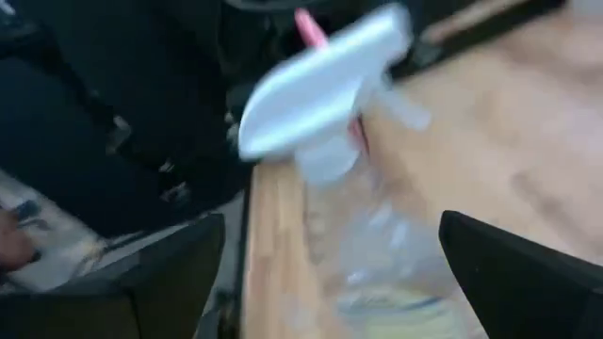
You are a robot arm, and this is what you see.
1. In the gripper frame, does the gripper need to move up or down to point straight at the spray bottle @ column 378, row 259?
Down.
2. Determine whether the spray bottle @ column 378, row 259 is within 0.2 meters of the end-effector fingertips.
No.
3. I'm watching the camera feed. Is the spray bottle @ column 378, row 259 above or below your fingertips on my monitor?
Below.
